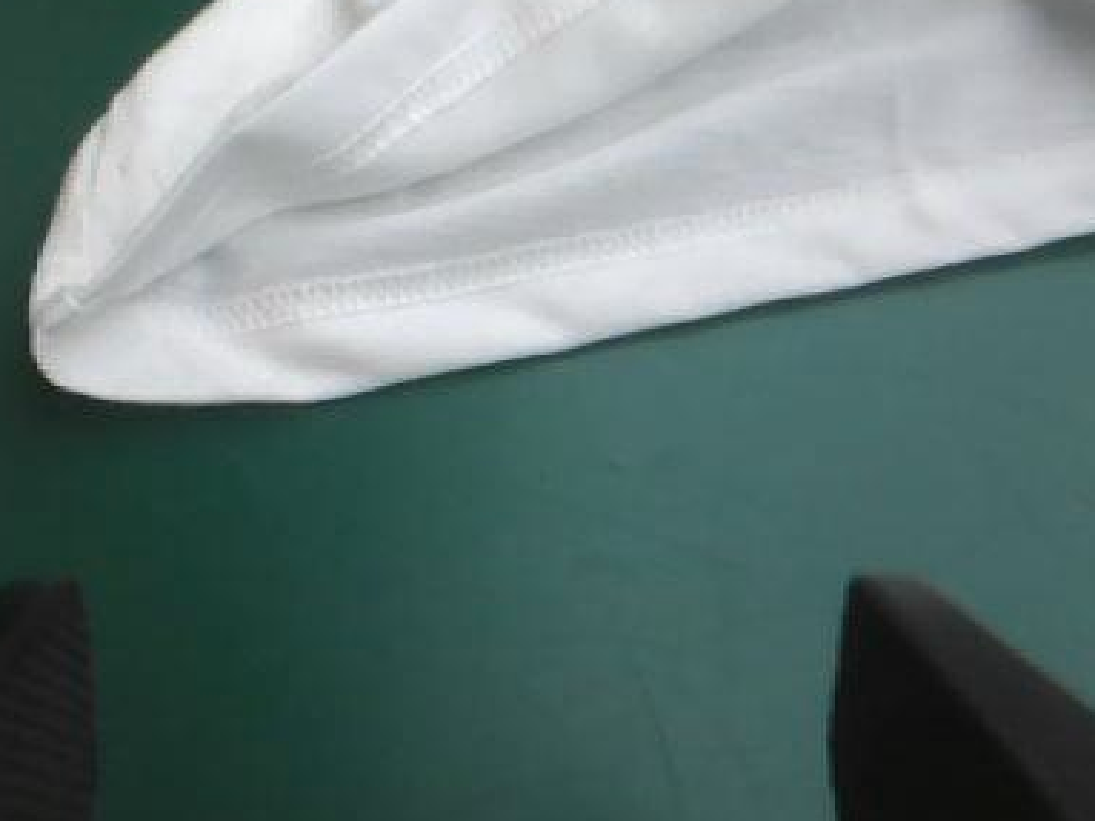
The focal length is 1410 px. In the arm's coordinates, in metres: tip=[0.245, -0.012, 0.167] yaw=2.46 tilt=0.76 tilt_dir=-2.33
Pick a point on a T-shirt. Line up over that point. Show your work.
T-shirt: at (701, 121)
Going straight down, the gripper lands at: (430, 773)
Offset right in the image: about 0.049 m
Offset up in the image: about 0.106 m
Image right, in the arm's axes = (cos(yaw), sin(yaw)) = (cos(2.46), sin(2.46)) = (-0.777, 0.630)
Image up, in the arm's axes = (-sin(yaw), cos(yaw)) = (-0.630, -0.777)
Move = offset right * image right + offset up * image up = 0.049 * (-0.777, 0.630) + 0.106 * (-0.630, -0.777) = (-0.105, -0.051) m
New position = tip + move = (0.245, -0.012) + (-0.105, -0.051) = (0.140, -0.063) m
Length of the move = sqrt((-0.105)^2 + (-0.051)^2) = 0.117 m
Already lined up (within 0.02 m)? 0.117 >= 0.02, so no
